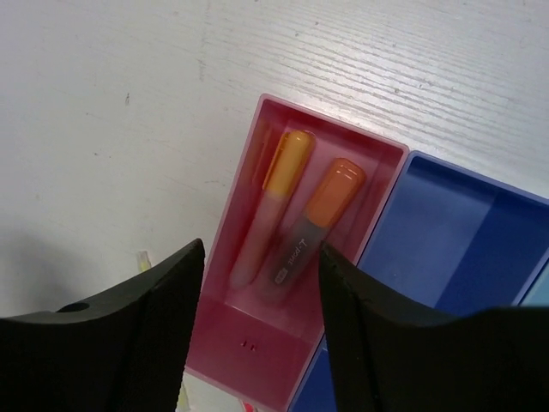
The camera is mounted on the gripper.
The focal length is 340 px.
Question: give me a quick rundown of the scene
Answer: A black two-finger gripper is over a pink-red bin with two capped markers lying in it. A blue bin sits right beside it, and both are on a pale, lightly scuffed surface.

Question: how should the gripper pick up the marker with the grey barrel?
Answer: Close the fingers gently across its barrel and lift straight up so it clears the bin walls.

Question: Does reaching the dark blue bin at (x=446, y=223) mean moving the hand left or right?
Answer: right

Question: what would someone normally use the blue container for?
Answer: It's normally used for storing or sorting small items.

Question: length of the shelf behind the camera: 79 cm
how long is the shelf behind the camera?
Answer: The shelf behind the camera is 79 cm long.

